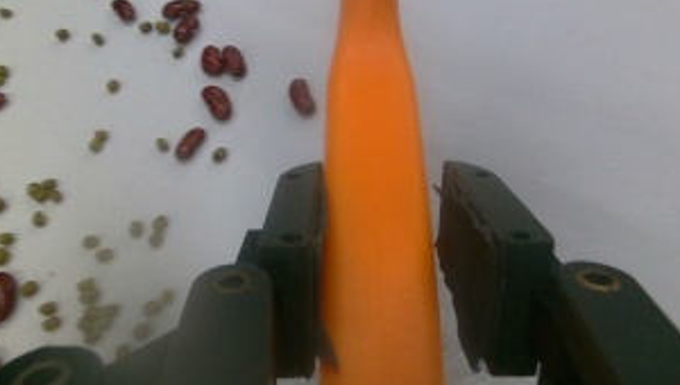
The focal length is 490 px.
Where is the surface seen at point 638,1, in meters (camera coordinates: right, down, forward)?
(0.136, -0.088, 0.221)

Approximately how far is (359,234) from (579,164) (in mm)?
136

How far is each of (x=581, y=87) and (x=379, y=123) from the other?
155mm

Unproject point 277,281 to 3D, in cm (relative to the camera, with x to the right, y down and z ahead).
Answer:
(-0.9, 1.3, 7.4)

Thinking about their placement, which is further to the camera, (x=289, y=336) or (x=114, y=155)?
(x=114, y=155)

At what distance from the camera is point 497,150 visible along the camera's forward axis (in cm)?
18.6

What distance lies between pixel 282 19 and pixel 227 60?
1.30 inches

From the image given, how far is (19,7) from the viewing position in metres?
0.21

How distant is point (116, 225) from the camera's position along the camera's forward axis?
0.557 ft

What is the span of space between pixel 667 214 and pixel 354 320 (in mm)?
152

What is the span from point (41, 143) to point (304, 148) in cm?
9.9

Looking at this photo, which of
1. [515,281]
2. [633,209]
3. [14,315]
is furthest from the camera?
[633,209]

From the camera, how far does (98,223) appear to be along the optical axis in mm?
170

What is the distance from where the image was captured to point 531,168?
0.599ft

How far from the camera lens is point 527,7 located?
218mm

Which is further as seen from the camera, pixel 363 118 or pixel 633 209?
pixel 633 209

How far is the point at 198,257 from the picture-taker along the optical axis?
0.543 feet

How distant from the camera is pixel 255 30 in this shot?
20.9 cm

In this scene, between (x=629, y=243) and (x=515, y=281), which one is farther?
(x=629, y=243)

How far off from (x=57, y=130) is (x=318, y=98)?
10.1cm

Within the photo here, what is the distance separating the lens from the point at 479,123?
191 mm

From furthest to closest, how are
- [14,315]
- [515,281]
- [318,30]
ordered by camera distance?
[318,30], [14,315], [515,281]

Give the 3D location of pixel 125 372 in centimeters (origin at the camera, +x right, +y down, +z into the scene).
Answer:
(-2.7, 2.3, 6.3)
